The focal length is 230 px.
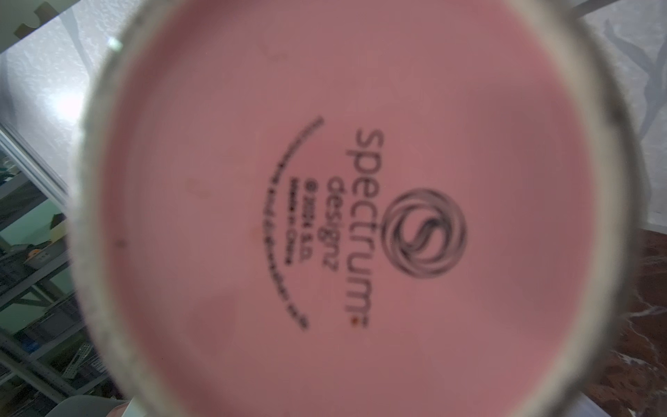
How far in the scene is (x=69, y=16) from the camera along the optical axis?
1.781 feet

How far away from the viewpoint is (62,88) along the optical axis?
0.572 metres

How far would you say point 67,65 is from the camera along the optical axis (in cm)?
56.3

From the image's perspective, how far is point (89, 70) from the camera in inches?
22.55

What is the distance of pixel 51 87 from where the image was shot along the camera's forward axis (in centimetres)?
56.8

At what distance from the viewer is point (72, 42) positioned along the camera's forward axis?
0.555m
